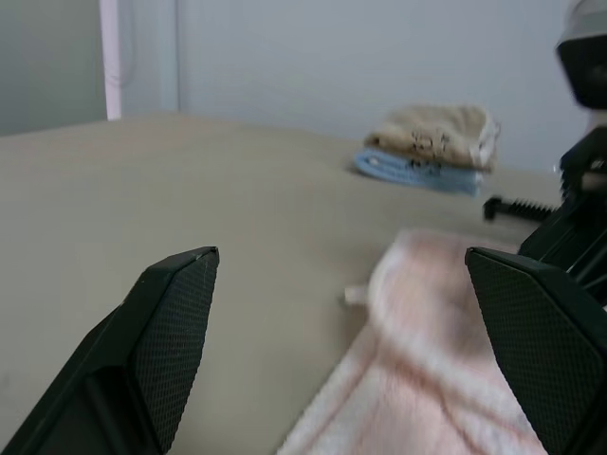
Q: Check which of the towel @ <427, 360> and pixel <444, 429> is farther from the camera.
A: the towel @ <427, 360>
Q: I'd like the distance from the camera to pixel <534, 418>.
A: approx. 7.4 cm
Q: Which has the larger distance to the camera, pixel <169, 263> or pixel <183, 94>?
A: pixel <183, 94>
